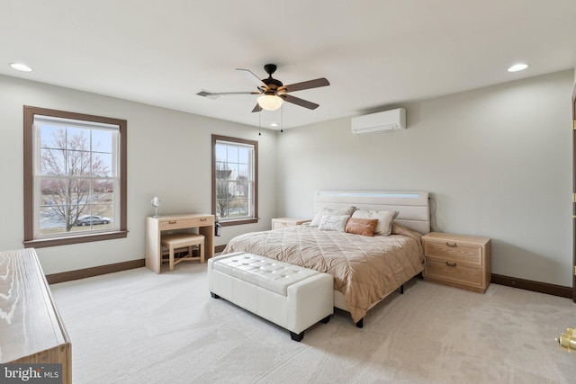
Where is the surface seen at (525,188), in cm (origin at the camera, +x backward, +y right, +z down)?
(-348, 294, -4)

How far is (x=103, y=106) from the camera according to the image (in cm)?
407

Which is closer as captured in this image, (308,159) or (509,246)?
(509,246)

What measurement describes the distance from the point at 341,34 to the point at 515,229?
128 inches

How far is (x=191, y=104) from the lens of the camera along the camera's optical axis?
4504mm

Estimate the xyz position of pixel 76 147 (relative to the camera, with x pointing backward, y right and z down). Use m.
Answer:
(-3.94, -2.98, -0.63)

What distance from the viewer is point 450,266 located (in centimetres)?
361

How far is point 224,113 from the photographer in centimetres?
503

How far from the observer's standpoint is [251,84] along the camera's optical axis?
3631mm

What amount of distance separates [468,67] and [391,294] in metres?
2.74

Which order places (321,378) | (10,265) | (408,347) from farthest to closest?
1. (408,347)
2. (321,378)
3. (10,265)

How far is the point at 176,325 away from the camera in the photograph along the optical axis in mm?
2633

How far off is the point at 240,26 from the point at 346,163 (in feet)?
11.1

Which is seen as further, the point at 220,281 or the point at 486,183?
the point at 486,183

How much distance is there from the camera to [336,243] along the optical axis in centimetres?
346

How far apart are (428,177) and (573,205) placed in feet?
5.20

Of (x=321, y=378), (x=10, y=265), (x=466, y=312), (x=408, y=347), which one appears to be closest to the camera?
(x=10, y=265)

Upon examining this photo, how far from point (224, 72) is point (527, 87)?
3677mm

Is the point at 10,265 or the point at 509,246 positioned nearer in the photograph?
the point at 10,265

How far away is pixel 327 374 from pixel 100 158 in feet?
13.6

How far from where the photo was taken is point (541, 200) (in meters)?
3.38

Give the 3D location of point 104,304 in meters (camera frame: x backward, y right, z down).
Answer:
(-3.08, -2.01, 1.23)

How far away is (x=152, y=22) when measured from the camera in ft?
7.43
